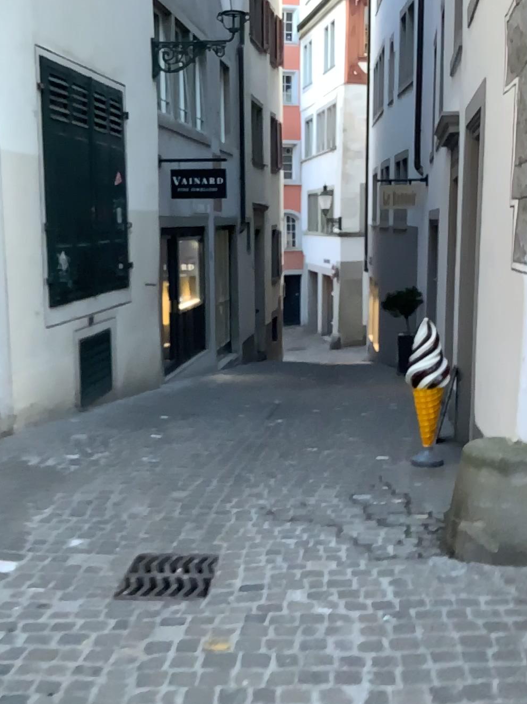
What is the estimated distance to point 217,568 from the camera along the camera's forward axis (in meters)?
3.64

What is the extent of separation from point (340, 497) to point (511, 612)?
166 cm

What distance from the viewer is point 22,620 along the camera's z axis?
10.2 feet

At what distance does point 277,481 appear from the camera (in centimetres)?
493

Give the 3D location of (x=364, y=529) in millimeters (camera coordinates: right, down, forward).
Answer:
(481, 840, 4042)

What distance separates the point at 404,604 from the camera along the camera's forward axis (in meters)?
3.12

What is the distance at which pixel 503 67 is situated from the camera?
4.07 metres

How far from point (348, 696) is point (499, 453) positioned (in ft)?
4.69

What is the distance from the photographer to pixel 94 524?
4218 millimetres

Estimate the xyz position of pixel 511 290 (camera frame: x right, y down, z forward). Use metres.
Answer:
(1.07, -0.27, 3.66)

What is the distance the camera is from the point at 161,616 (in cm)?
316

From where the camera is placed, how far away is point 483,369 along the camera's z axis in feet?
15.1

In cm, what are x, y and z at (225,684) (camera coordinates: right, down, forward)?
(-12, 101, 262)

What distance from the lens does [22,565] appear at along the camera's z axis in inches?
145
